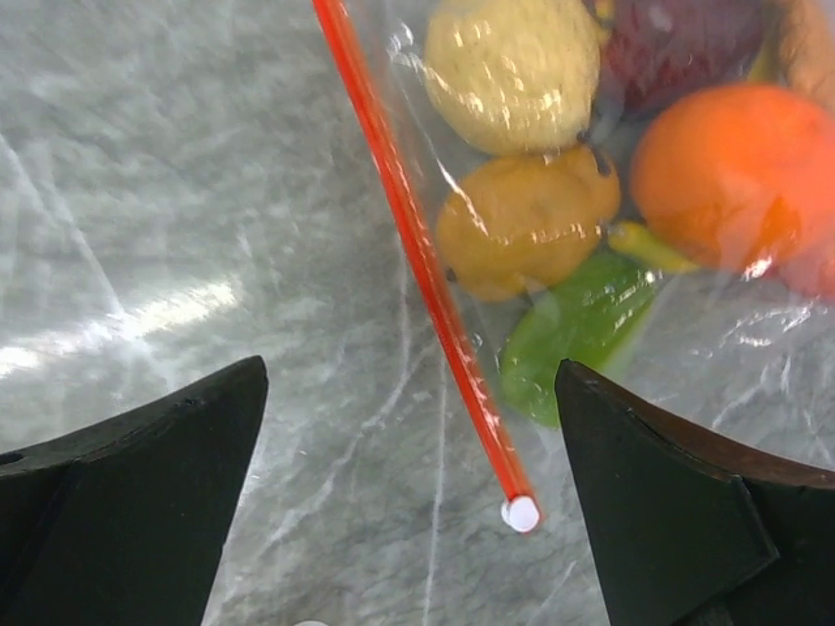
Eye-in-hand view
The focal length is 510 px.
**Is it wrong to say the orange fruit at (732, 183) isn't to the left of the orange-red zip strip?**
no

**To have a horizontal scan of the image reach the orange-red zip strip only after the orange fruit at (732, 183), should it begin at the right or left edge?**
right

